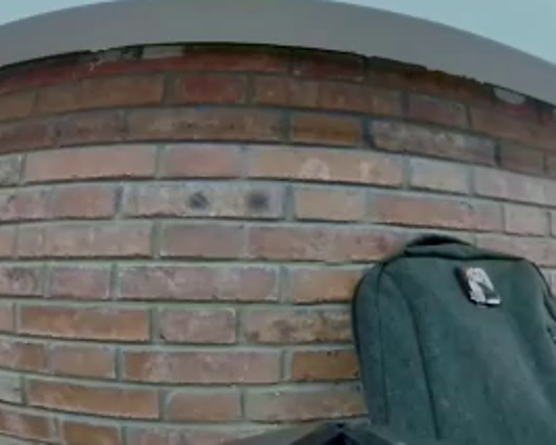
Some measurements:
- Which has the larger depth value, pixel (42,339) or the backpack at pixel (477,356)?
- pixel (42,339)
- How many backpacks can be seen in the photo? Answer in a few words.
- Just one backpack
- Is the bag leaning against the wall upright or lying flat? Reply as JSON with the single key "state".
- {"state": "upright"}
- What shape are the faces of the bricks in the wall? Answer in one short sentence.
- The brick faces are rectangular.
